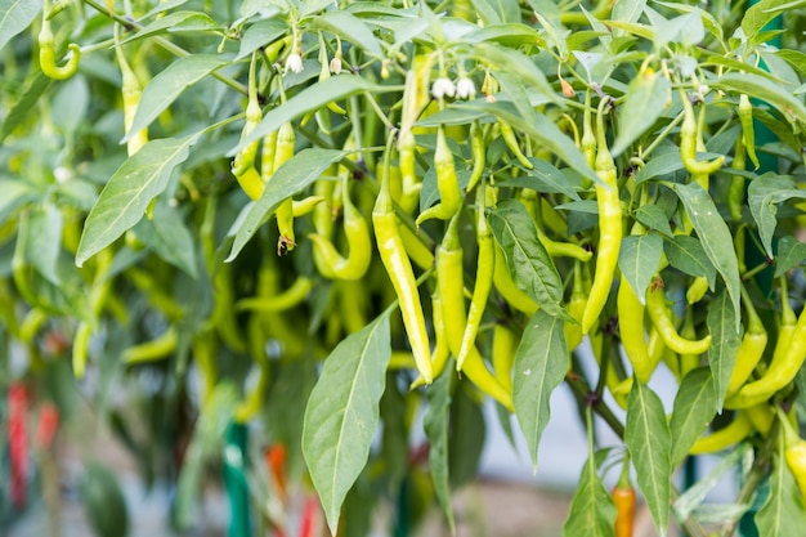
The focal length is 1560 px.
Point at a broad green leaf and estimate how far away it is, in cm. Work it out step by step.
Position in the image: (346, 412)
Edge pixels: (331, 528), (385, 312)
Size in pixels = sqrt((385 - 331)**2 + (528 - 312)**2) = 223 px
Real size ~ 11.6 cm
Depth = focal length * real size / size in pixels = 1560 * 11.6 / 223 = 81.1 cm
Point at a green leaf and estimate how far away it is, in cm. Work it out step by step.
Position in the image: (538, 375)
Edge pixels: (534, 470), (546, 312)
Size in pixels = sqrt((546 - 534)**2 + (470 - 312)**2) = 158 px
Real size ~ 8.4 cm
Depth = focal length * real size / size in pixels = 1560 * 8.4 / 158 = 82.9 cm
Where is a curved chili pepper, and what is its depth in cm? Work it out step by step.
Position in the image: (401, 273)
Edge pixels: (388, 150), (429, 381)
Size in pixels = sqrt((429 - 388)**2 + (381 - 150)**2) = 235 px
Real size ~ 11.7 cm
Depth = focal length * real size / size in pixels = 1560 * 11.7 / 235 = 77.7 cm
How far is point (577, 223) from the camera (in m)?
0.855
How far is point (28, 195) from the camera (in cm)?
106.5
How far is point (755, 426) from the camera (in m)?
0.924
